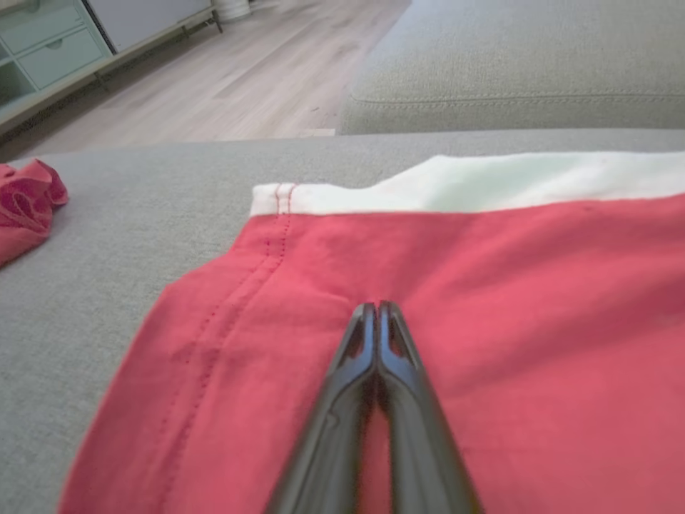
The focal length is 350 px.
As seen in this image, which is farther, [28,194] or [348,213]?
[28,194]

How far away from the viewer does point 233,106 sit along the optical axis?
1503mm

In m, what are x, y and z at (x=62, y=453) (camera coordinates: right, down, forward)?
(-0.093, 0.065, 0.115)

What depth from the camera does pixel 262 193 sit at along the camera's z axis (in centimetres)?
13.3

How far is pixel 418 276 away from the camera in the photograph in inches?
4.11

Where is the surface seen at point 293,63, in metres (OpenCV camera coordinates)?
(-0.225, -0.903, 1.737)

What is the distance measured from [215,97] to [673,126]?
1.674 metres

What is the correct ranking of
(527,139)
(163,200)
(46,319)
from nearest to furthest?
(46,319) < (527,139) < (163,200)

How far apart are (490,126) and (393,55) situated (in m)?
0.164

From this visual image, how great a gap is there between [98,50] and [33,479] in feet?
7.832

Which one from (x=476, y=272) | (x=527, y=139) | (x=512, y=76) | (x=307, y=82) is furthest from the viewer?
(x=307, y=82)

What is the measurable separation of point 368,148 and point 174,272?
13.8cm

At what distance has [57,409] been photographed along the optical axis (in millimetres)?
129

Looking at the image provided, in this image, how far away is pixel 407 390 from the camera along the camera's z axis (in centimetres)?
6.8

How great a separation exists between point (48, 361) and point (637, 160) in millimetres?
227

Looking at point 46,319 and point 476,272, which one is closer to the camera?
point 476,272

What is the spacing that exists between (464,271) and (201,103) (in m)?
1.769

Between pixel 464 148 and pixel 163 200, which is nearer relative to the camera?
pixel 464 148

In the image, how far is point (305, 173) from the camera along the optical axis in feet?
0.724

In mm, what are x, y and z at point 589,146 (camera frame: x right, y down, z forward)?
(138, -62, 189)

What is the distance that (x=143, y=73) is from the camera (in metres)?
2.232

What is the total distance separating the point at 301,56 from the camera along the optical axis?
1.798m

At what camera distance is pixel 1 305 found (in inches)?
7.38
